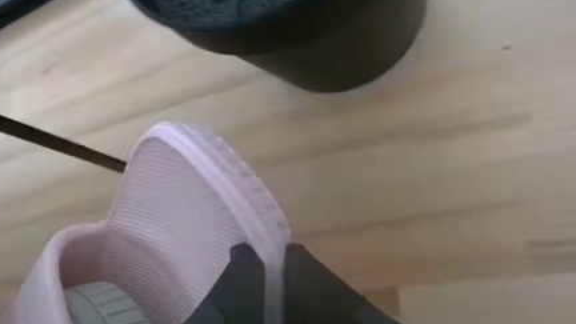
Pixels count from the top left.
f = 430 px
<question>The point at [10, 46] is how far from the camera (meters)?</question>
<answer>0.352 meters or so.</answer>
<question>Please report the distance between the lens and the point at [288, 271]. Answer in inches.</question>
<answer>It's roughly 3.5 inches from the lens.</answer>
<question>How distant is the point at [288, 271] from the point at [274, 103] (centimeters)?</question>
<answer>I get 15.2 centimeters.</answer>
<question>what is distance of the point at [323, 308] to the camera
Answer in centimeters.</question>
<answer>That's 7.2 centimeters.</answer>
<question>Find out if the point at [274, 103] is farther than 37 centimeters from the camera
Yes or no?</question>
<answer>no</answer>
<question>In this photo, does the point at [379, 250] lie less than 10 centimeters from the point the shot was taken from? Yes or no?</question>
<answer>no</answer>
